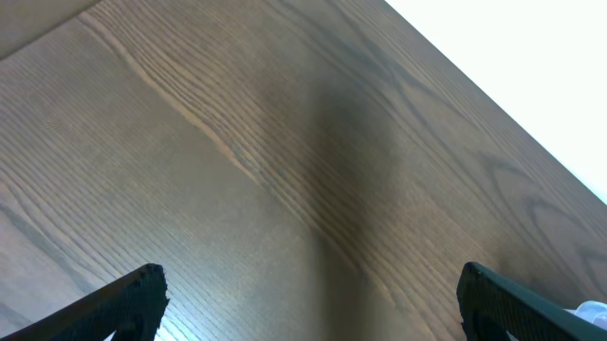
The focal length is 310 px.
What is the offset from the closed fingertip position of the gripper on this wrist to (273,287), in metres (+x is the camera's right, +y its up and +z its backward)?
(-0.035, -0.095, -0.246)

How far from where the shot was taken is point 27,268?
29.3 centimetres

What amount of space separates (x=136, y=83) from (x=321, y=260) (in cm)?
30.1

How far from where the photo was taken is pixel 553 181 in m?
0.474

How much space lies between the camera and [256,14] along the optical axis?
421 mm

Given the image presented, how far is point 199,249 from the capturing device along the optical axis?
0.333 metres

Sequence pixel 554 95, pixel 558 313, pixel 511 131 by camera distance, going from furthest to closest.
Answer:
1. pixel 511 131
2. pixel 554 95
3. pixel 558 313

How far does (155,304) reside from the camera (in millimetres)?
90

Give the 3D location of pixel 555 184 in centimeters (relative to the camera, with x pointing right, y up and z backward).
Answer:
(38.8, -2.0, -47.3)

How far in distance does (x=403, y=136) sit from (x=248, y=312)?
0.298m

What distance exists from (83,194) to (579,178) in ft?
2.266

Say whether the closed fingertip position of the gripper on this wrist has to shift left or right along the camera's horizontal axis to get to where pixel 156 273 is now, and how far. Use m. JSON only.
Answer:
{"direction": "left", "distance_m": 0.043}

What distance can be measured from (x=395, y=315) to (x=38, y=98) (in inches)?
18.56

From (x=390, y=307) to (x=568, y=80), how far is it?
374mm

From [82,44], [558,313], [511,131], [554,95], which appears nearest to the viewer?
[558,313]

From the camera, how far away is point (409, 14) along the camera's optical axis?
477mm

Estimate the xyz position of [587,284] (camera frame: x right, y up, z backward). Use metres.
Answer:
(0.408, -0.165, -0.442)

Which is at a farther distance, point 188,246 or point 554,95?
point 554,95

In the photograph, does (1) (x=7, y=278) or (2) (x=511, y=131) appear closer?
(1) (x=7, y=278)

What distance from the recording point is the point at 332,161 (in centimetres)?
39.5

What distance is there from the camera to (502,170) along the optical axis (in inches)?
17.96

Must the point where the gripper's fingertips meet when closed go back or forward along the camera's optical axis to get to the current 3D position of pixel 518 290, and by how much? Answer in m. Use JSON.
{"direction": "back", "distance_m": 0.022}

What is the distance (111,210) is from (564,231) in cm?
60.9

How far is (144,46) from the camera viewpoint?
14.68 inches

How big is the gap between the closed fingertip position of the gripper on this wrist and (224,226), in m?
0.266

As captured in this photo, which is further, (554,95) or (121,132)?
(554,95)

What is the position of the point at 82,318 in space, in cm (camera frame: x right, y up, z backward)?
(-4.6, -3.0, -6.3)
